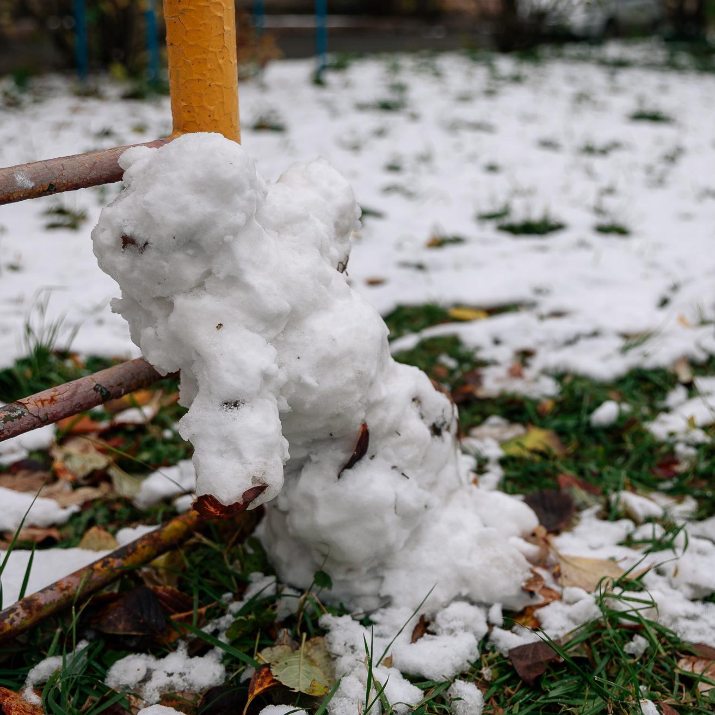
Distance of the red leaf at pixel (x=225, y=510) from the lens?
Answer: Its depth is about 64.0 centimetres.
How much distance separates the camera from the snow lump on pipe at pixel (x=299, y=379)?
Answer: Close to 68.7 centimetres.
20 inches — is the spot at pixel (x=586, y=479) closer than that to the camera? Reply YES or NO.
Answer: NO
